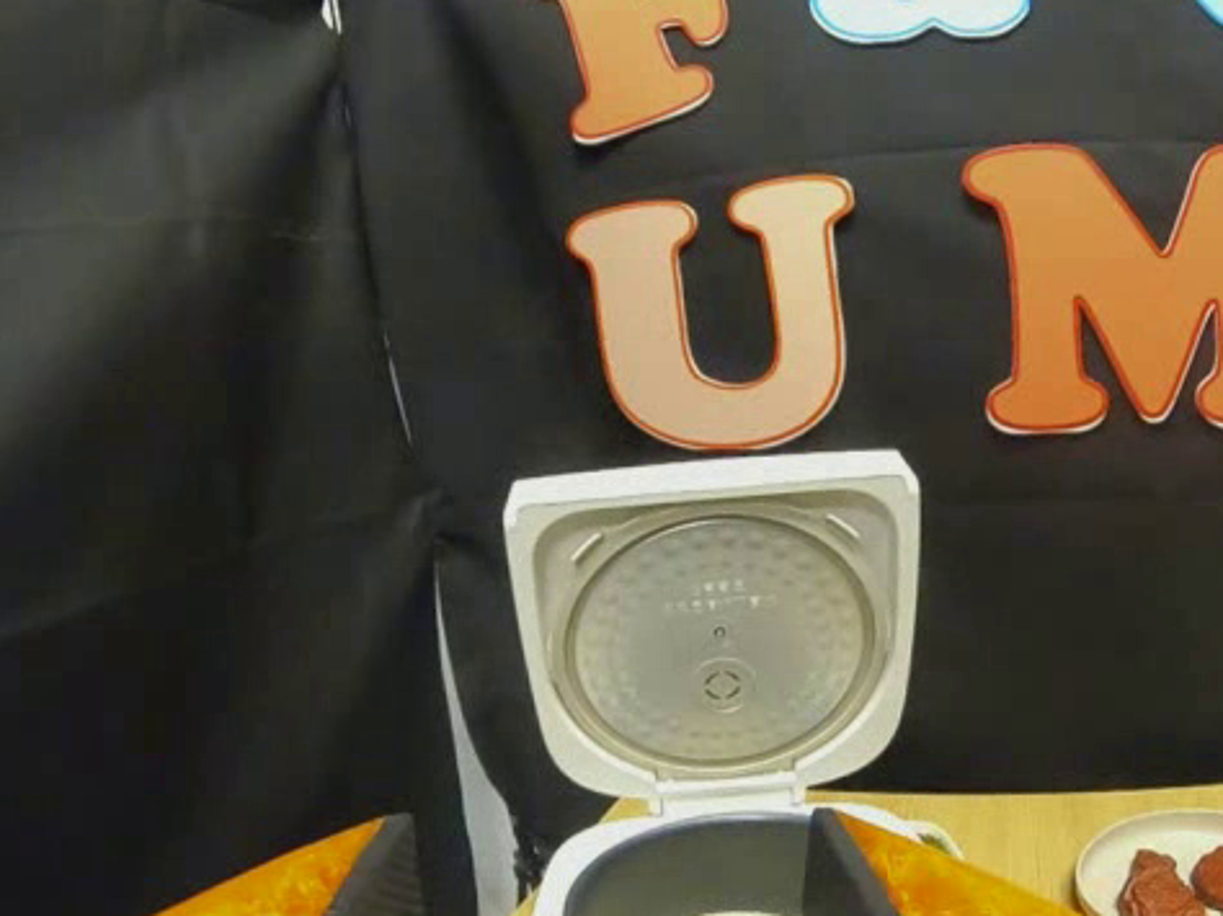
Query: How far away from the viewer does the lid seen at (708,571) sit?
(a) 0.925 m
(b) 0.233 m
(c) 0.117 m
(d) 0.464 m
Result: d
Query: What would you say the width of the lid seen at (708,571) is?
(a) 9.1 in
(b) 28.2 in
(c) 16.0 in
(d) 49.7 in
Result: a
